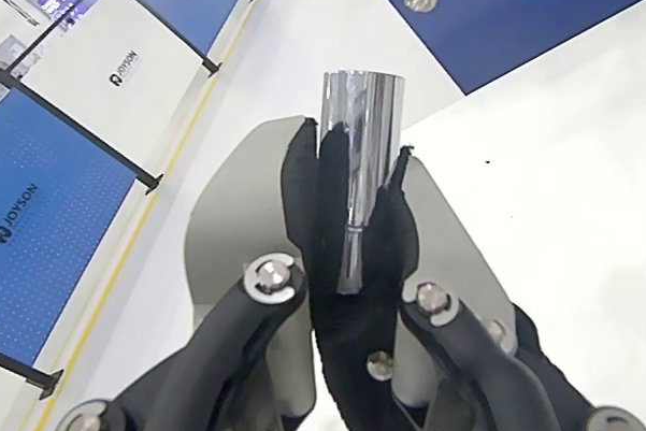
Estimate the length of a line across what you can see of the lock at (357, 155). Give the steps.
Actual size ≈ 5.0 cm
Opposite edges: (346, 294), (364, 70)
Size in pixels = √((364 − 346)² + (294 − 70)²) = 225 px
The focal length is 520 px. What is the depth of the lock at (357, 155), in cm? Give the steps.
Depth = focal length × actual size / size in pixels = 520 × 5.0 / 225 = 11.6 cm
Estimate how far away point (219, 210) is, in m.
0.10
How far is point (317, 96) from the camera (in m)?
2.64
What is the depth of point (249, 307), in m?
0.08
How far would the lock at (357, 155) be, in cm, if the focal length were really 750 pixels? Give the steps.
Depth = focal length × actual size / size in pixels = 750 × 5.0 / 225 = 16.7 cm
